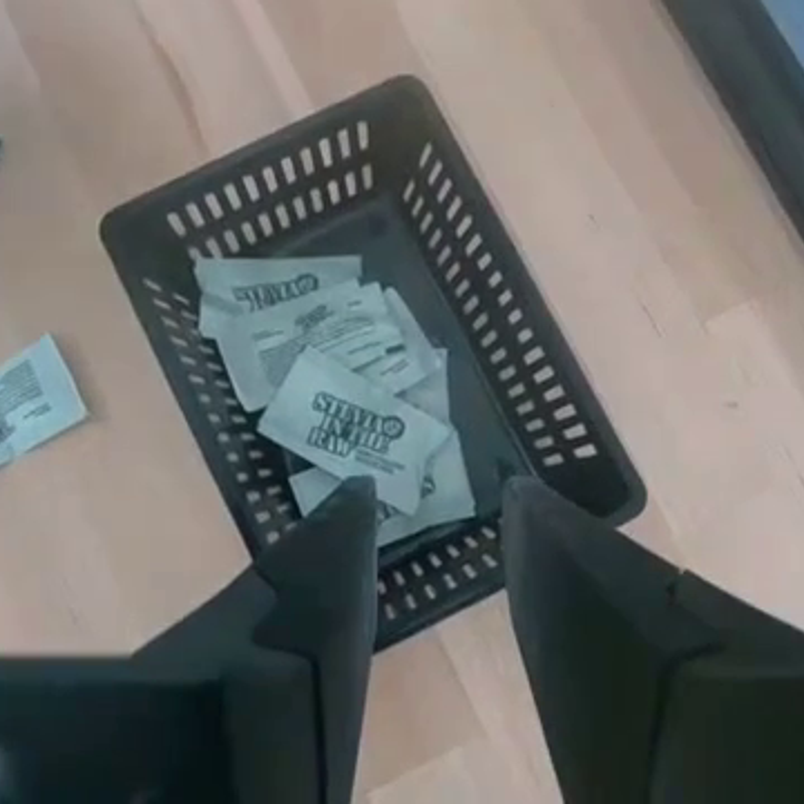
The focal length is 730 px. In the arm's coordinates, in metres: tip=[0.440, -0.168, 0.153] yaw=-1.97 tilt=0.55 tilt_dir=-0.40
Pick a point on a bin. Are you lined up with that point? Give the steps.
Bin: at (586, 436)
Going straight down, the gripper lands at: (390, 535)
Offset right in the image ≈ 0.060 m
Offset up in the image ≈ 0.030 m
Image right, in the arm's axes = (cos(yaw), sin(yaw)) = (cos(-1.97), sin(-1.97)) = (-0.389, -0.921)
Image up, in the arm's axes = (-sin(yaw), cos(yaw)) = (0.921, -0.389)
Move = offset right × image right + offset up × image up = 0.060 × (-0.389, -0.921) + 0.030 × (0.921, -0.389) = (0.004, -0.067) m
Target = tip + move = (0.440, -0.168) + (0.004, -0.067) = (0.444, -0.235) m
Length of the move = √(0.004² + (-0.067)²) = 0.067 m
Lined up (within 0.02 m)? 0.067 ≥ 0.02, so no
